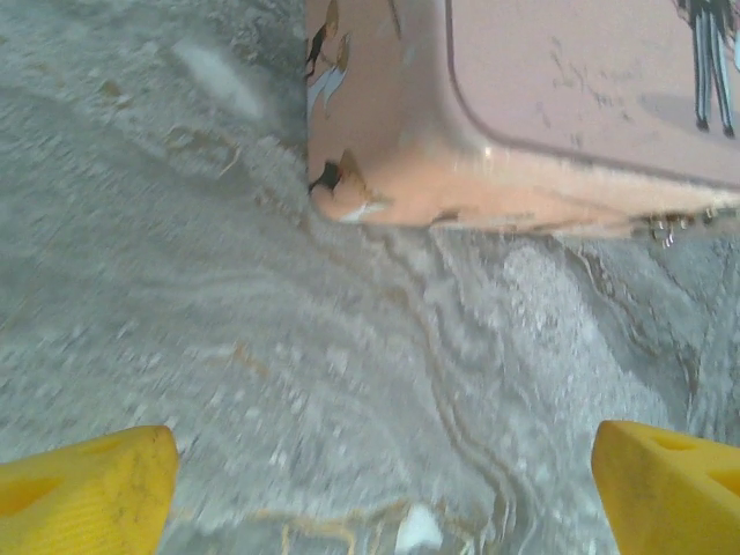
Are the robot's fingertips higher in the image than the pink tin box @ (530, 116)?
Nope.

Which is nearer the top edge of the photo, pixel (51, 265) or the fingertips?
Pixel (51, 265).

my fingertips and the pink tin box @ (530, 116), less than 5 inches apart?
Yep.

